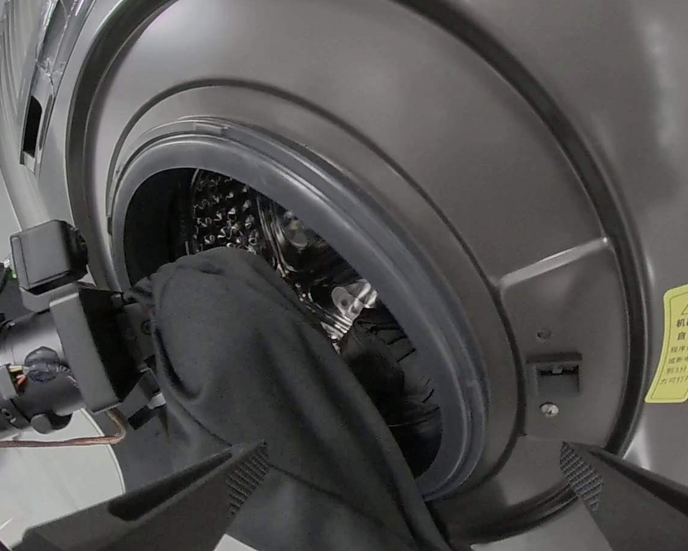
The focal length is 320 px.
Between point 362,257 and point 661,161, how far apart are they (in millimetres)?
115

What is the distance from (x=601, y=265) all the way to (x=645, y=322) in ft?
0.097

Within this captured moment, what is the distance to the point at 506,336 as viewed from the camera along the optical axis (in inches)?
4.82

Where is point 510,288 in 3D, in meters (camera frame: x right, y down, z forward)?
(0.065, 0.005, 0.112)

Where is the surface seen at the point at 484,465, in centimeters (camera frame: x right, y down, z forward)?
(8.6, 12.4, 16.9)

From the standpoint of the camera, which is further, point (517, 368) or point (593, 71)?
point (517, 368)

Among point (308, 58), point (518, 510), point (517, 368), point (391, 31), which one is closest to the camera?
point (391, 31)

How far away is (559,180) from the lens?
0.083m

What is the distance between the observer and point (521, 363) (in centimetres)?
12.5

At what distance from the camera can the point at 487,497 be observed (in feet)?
0.603

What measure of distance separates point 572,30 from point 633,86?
2.4 centimetres

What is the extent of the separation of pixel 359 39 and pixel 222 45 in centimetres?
6.8

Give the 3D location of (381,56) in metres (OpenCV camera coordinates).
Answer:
(0.010, -0.074, 0.093)

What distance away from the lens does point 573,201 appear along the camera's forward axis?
0.083 meters

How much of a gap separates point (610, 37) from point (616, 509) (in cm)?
12.8

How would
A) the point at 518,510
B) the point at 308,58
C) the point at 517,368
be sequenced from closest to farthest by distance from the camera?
the point at 308,58 → the point at 517,368 → the point at 518,510

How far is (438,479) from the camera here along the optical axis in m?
0.193

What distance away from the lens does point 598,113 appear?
65 millimetres

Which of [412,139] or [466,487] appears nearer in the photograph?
[412,139]

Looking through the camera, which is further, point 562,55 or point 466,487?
point 466,487

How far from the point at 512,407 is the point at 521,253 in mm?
86

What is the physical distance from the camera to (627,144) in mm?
64

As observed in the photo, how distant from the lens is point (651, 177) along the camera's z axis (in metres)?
0.063
